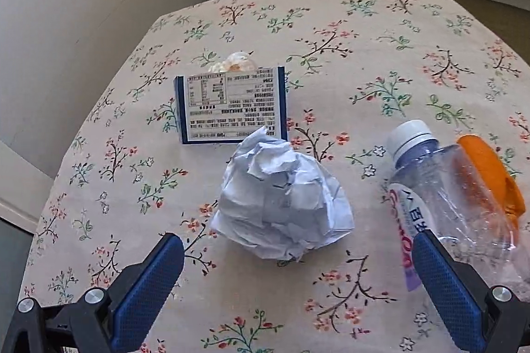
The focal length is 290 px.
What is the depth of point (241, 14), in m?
0.309
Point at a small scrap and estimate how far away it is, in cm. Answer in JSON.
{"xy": [232, 62], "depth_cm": 22.8}
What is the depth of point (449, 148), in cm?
15.6
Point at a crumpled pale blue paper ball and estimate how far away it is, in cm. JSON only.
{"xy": [281, 202], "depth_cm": 14.3}
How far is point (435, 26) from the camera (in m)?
0.262
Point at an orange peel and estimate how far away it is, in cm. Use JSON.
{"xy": [493, 179], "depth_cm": 16.0}
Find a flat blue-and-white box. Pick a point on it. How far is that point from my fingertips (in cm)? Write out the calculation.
Where the fingertips would meet: at (300, 235), depth ~ 12.9 cm
Flat blue-and-white box: at (232, 108), depth ~ 20.9 cm
Ahead = object depth - fingertip depth = 20.9 - 12.9 = 8.0 cm
Right of the fingertips ~ -5.1 cm
Down from the fingertips ~ -7.3 cm
Straight-line distance = sqrt(ahead**2 + right**2 + down**2) = sqrt(8.0**2 + (-5.1)**2 + (-7.3)**2) = 12.0 cm
